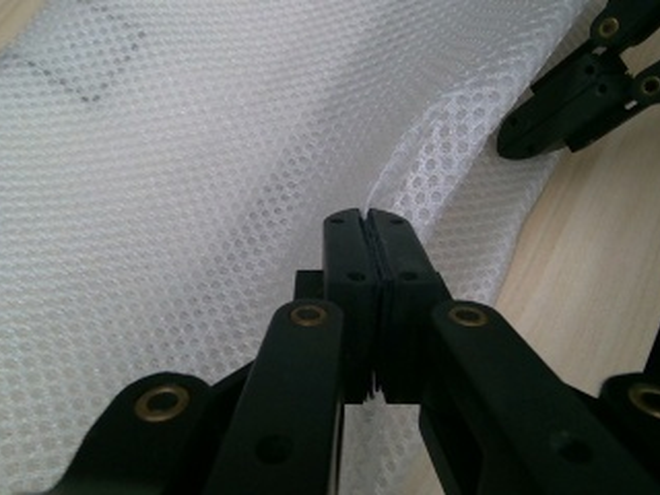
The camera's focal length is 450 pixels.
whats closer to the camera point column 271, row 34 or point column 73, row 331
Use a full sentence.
Of the two, point column 271, row 34 and point column 73, row 331, the one nearest the camera is point column 73, row 331.

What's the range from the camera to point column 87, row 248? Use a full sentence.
From where the picture was taken, point column 87, row 248 is about 13.9 cm away.

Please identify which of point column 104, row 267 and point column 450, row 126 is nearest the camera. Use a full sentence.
Point column 104, row 267 and point column 450, row 126 differ in depth, and the closer of them is point column 450, row 126.

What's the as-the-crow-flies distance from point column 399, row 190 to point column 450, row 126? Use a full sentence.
The straight-line distance between point column 399, row 190 and point column 450, row 126 is 1.9 cm.

